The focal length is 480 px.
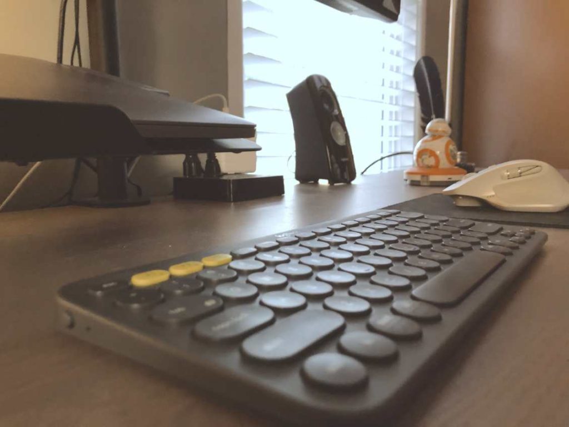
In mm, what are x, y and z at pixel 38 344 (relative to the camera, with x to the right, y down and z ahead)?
(-109, 58, 212)

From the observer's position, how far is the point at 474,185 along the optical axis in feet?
2.05

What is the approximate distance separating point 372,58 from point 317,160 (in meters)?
0.93

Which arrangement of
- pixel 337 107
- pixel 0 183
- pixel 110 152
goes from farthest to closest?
pixel 337 107 → pixel 0 183 → pixel 110 152

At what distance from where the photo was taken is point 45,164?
28.7 inches

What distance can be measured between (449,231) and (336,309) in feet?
0.80

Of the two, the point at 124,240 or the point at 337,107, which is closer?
the point at 124,240

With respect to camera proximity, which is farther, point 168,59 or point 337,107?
point 337,107

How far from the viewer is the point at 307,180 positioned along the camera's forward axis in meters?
1.08

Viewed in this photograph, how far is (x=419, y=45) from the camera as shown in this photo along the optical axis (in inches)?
84.7

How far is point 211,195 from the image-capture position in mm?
739

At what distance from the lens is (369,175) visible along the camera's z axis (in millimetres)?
1391

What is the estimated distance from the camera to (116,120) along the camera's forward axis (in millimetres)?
448

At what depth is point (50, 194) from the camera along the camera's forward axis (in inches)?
29.2

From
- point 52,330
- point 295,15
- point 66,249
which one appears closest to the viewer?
point 52,330

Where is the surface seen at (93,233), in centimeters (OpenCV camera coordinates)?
(-19, 2, 48)

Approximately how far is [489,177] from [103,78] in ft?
1.62

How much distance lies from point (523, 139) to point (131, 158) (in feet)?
5.84

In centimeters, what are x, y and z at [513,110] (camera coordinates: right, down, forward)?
(99, -44, 206)

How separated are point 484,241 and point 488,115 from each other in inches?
77.0

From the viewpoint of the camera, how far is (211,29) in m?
1.02

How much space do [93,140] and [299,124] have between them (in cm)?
65

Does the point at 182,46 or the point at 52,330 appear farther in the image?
the point at 182,46
